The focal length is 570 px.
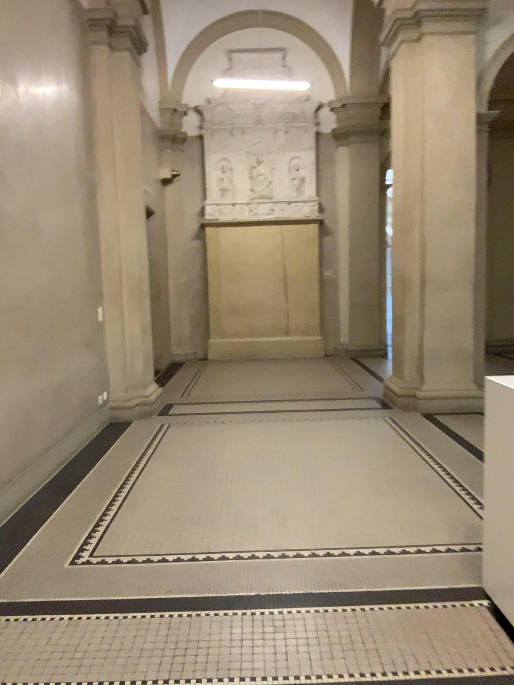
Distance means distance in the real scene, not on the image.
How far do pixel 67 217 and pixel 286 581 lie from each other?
11.7 ft

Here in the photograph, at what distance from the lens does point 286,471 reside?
4.33m

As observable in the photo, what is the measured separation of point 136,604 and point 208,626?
38 cm

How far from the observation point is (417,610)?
2.48 m

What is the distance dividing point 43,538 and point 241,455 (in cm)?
183

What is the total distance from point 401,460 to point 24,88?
389 cm

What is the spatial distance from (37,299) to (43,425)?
3.05 feet

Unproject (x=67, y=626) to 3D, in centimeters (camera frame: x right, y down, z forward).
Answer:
(-81, 122, 244)

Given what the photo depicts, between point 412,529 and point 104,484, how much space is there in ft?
7.15

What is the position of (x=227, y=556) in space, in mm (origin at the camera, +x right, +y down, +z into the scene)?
(-160, 1133, 3010)

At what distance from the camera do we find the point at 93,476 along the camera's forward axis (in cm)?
432

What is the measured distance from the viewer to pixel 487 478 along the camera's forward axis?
249 cm

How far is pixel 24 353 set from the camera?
398 cm

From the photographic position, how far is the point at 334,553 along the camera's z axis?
2994 mm

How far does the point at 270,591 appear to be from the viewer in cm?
266

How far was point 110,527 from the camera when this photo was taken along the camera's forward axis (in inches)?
134

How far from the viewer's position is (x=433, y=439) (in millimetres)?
4980

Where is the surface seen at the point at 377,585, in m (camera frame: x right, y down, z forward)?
(0.56, 1.15, 2.69)
